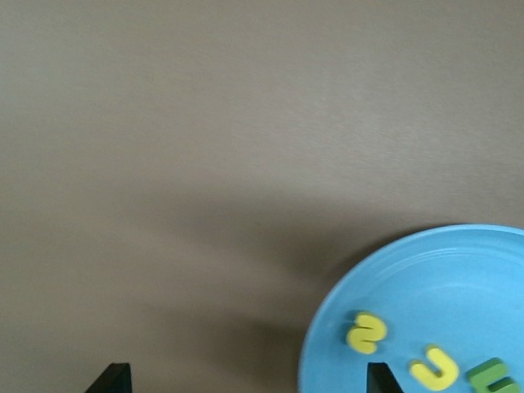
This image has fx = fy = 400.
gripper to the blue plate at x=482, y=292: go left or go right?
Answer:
right
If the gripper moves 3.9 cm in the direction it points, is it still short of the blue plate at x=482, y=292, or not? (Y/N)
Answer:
Y
